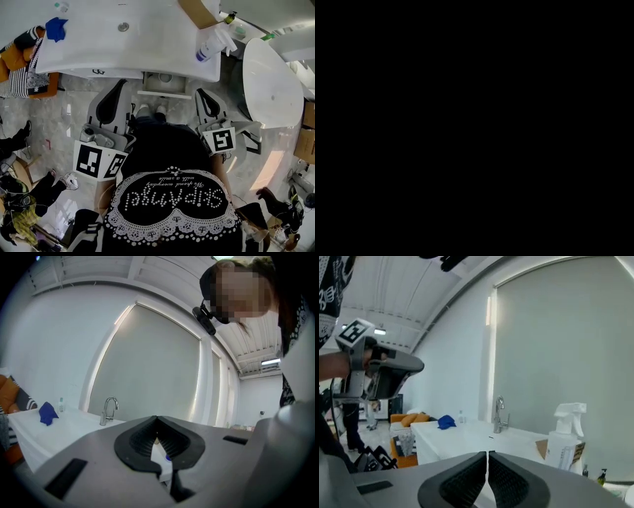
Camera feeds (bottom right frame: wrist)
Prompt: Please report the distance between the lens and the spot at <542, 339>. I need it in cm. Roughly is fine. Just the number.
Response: 76

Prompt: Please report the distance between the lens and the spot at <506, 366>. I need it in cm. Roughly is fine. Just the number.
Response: 97

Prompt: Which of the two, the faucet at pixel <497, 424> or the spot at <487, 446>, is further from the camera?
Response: faucet at pixel <497, 424>

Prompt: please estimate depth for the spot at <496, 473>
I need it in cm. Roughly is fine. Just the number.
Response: 7

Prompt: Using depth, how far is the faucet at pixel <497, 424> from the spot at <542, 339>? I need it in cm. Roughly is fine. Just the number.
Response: 76

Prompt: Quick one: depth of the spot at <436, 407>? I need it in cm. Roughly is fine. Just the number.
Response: 161

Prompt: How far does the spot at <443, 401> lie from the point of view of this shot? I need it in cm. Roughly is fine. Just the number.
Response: 143

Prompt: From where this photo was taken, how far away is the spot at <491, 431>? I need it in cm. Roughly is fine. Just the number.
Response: 69

